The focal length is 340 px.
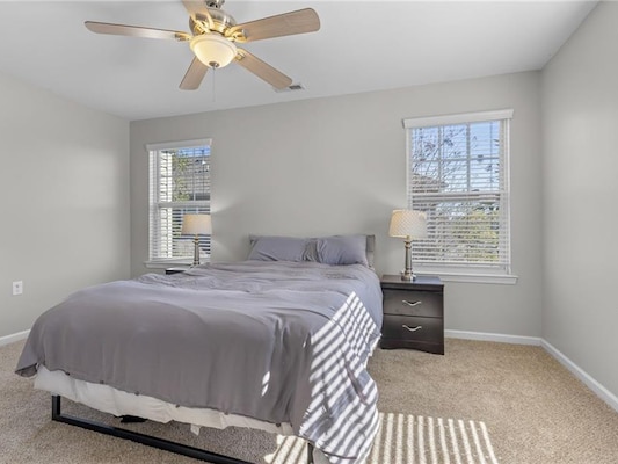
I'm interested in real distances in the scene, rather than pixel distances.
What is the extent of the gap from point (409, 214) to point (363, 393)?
2.01m

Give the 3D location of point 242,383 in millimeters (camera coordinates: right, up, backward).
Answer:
(-259, -594, -1323)

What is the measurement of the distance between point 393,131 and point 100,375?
3141 millimetres

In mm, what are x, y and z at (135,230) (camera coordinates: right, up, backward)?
(-2342, 24, -4539)

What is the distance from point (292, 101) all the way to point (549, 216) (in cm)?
278

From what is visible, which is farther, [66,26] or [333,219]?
[333,219]

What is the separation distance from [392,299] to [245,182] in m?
2.17

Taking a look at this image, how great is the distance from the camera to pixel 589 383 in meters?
2.20

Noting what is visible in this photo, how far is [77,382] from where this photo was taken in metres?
1.67

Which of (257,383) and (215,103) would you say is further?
(215,103)

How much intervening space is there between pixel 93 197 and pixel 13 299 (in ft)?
4.43

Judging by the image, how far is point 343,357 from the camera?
1.36 metres

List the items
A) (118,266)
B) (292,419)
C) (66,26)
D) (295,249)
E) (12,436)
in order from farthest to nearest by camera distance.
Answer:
(118,266) > (295,249) > (66,26) > (12,436) > (292,419)

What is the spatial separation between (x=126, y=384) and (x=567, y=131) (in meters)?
3.30

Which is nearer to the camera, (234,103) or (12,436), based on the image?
(12,436)

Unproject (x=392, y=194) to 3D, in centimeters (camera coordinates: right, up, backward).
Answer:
(86, 39, -346)

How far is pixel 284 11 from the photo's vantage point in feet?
7.30

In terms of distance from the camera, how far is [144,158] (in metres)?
4.47

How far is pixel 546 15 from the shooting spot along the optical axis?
2288 mm

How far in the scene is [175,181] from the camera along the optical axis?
4409mm

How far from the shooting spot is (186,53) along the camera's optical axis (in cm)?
281

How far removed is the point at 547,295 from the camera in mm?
2936

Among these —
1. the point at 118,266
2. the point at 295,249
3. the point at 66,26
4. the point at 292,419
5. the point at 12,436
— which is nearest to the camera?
the point at 292,419
